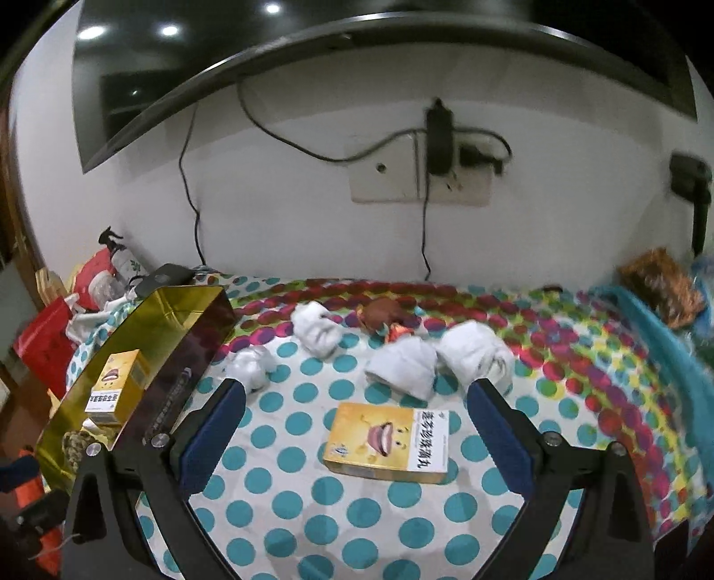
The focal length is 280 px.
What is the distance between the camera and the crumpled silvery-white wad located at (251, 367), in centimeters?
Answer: About 24.5 cm.
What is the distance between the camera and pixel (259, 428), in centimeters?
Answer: About 21.7 cm.
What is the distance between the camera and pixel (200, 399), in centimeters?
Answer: About 24.5 cm.
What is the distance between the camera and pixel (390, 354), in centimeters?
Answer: About 22.6 cm.
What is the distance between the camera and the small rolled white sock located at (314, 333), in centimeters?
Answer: About 26.8 cm.
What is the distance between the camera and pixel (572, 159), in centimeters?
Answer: About 22.1 cm.
